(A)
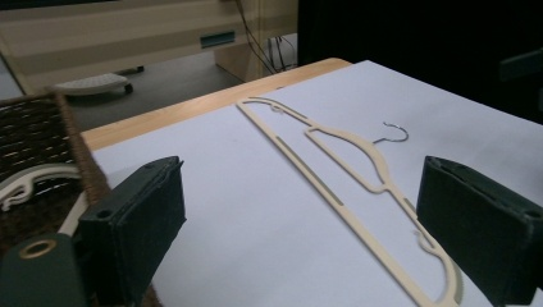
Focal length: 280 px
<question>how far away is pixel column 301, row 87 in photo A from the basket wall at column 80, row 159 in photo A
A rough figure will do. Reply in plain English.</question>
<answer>Looks like 0.44 m.</answer>
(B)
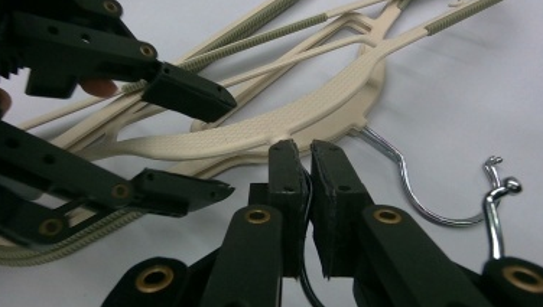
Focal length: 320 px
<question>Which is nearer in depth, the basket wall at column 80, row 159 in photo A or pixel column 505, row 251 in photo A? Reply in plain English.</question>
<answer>Closer: pixel column 505, row 251 in photo A</answer>
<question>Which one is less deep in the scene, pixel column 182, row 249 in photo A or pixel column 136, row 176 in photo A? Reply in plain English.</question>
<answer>It's pixel column 136, row 176 in photo A.</answer>
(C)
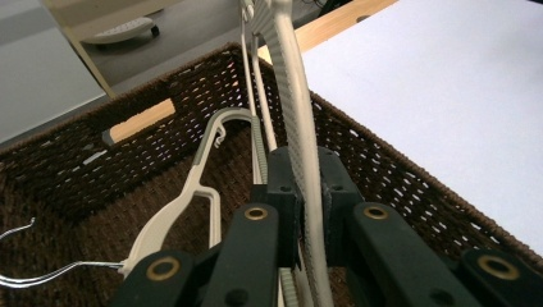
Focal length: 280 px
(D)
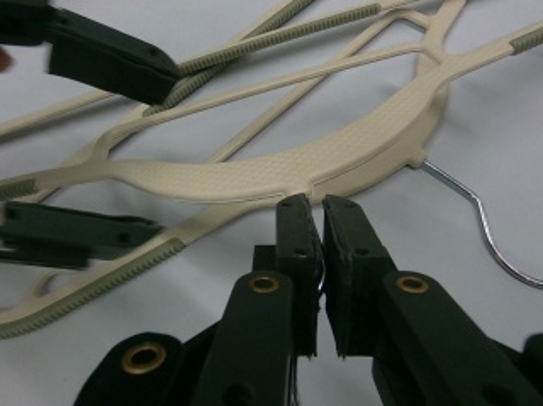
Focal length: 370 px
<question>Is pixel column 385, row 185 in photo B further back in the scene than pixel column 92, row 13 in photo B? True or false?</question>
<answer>True.</answer>
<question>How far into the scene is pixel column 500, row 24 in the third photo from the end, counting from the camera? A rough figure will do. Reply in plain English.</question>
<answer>The camera is 0.22 m from pixel column 500, row 24 in the third photo from the end.</answer>
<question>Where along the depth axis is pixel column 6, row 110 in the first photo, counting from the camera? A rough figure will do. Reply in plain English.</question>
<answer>About 0.26 m.</answer>
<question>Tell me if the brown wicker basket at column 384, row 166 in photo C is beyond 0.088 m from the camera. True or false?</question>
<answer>True.</answer>
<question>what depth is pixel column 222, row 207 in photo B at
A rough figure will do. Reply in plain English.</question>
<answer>Roughly 0.18 m.</answer>
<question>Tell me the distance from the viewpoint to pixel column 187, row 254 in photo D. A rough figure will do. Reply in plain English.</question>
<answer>Maybe 0.16 m.</answer>
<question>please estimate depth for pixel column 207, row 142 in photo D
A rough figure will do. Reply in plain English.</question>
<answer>The camera is 0.19 m from pixel column 207, row 142 in photo D.</answer>
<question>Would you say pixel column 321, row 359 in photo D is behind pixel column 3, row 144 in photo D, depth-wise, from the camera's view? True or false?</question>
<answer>False.</answer>
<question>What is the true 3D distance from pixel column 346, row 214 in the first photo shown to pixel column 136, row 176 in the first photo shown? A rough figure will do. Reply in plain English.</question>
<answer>They're about 0.27 m apart.</answer>
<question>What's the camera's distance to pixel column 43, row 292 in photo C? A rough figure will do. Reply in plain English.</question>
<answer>Estimated at 0.20 m.</answer>
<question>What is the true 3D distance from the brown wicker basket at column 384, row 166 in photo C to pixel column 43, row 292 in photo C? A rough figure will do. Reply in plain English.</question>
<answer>Best guess: 0.27 m.</answer>
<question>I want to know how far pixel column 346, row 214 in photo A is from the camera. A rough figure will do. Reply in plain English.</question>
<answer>Maybe 0.31 m.</answer>
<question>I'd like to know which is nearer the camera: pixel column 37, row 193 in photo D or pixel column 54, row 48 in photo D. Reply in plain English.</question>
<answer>Looks like pixel column 54, row 48 in photo D.</answer>
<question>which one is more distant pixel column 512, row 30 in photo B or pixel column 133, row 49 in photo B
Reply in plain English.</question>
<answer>It's pixel column 512, row 30 in photo B.</answer>
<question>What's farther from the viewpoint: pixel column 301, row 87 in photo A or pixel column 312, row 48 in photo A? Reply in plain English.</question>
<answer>Looks like pixel column 312, row 48 in photo A.</answer>
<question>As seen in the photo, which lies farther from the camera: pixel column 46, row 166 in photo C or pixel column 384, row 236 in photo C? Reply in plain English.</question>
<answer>That's pixel column 46, row 166 in photo C.</answer>
